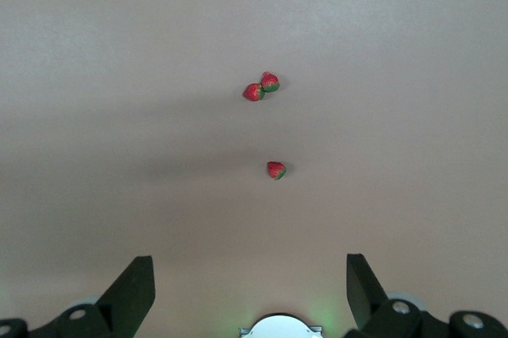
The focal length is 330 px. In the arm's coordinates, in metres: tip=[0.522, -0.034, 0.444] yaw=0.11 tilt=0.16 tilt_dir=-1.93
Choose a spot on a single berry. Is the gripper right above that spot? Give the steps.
Single berry: at (275, 169)
Where the gripper would land: (281, 108)
Offset right in the image ≈ -0.012 m
Offset up in the image ≈ -0.112 m
Image right, in the arm's axes = (cos(yaw), sin(yaw)) = (cos(0.11), sin(0.11)) = (0.994, 0.110)
Image up, in the arm's axes = (-sin(yaw), cos(yaw)) = (-0.110, 0.994)
Move = offset right · image right + offset up · image up = -0.012 · (0.994, 0.110) + (-0.112) · (-0.110, 0.994) = (0.000, -0.113) m
Target = tip + move = (0.522, -0.034) + (0.000, -0.113) = (0.522, -0.147) m
Length of the move = √(0.000² + (-0.113)²) = 0.113 m
Lined up (within 0.02 m)? 0.113 ≥ 0.02, so no
